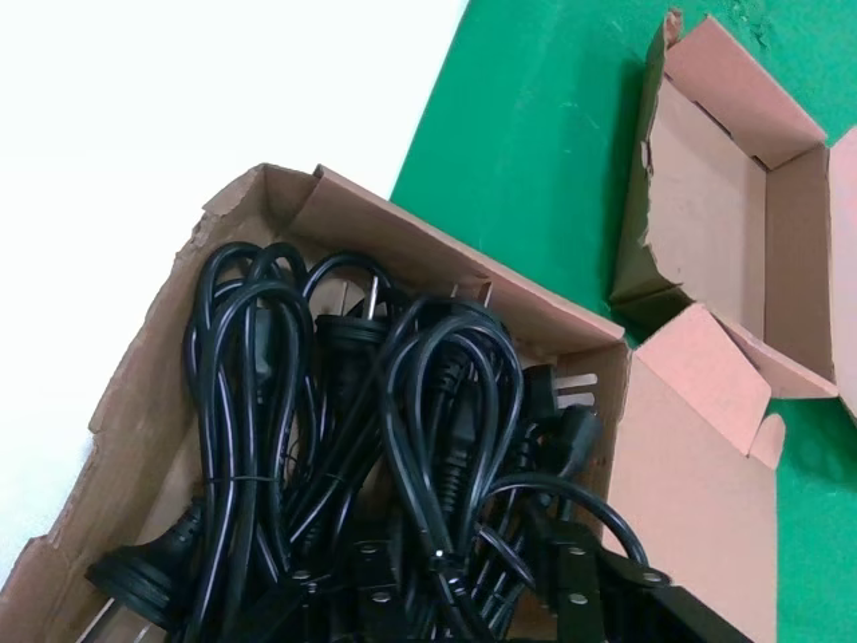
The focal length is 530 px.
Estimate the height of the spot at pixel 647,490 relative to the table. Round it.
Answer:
4 centimeters
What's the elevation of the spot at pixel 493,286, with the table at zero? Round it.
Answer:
5 centimeters
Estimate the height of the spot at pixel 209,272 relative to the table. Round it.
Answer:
3 centimeters
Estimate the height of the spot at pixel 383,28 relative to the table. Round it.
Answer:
0 centimeters
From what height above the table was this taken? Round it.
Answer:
24 centimeters
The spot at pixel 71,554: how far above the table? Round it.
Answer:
2 centimeters
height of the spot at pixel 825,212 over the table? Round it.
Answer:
5 centimeters
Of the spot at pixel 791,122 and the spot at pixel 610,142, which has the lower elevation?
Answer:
the spot at pixel 610,142
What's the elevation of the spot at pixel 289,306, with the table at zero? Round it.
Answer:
3 centimeters
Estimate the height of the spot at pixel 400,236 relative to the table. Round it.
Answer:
4 centimeters
